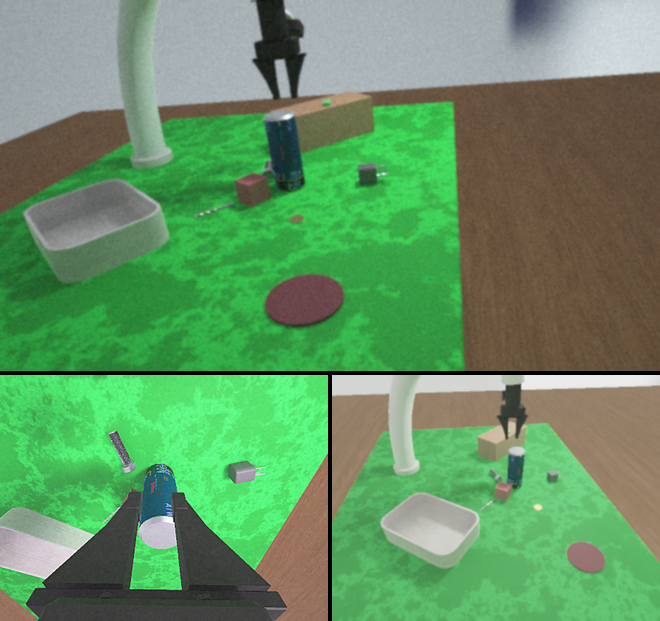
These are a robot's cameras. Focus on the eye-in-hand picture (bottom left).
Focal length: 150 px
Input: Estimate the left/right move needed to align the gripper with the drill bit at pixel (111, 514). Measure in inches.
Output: 3.8 in to the left
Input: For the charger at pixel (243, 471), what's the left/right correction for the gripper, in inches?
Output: 5.4 in to the right
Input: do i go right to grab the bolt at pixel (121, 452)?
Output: no
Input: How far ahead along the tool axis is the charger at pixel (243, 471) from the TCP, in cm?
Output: 11.7 cm
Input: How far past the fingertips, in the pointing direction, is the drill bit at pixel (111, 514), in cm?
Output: 14.4 cm
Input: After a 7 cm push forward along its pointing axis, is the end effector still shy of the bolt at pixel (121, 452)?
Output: yes
